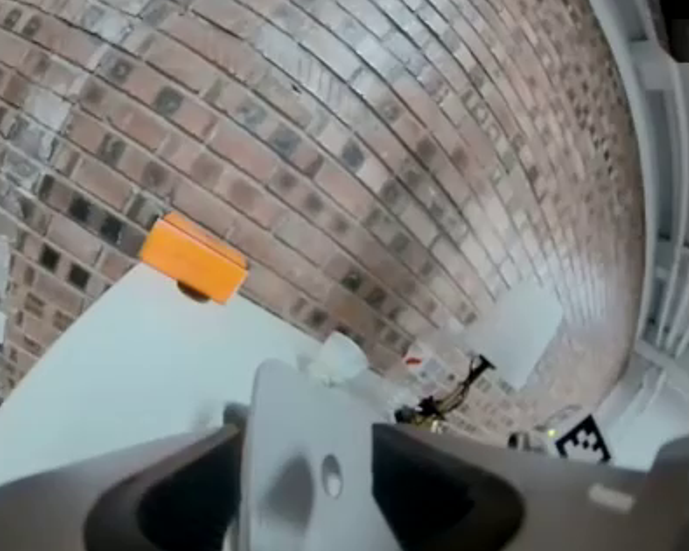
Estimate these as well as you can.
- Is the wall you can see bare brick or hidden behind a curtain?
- The wall is bare, with its bricks showing.
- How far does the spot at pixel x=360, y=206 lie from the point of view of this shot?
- The spot at pixel x=360, y=206 sits about 482 mm away.
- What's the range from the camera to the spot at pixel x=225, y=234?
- It's 405 mm away.
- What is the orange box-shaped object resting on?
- It is resting at the edge of a white surface.
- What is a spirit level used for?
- A spirit level is used to check whether a surface is perfectly horizontal or vertical.
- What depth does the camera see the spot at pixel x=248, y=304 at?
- About 441 mm from the camera.
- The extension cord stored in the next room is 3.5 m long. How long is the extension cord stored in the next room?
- The extension cord is 3.5 m long.
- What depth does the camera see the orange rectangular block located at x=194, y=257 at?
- 317 mm or so.
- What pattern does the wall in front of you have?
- The wall has a pattern of bricks laid in rows, in mixed reddish, pale and dark tones.
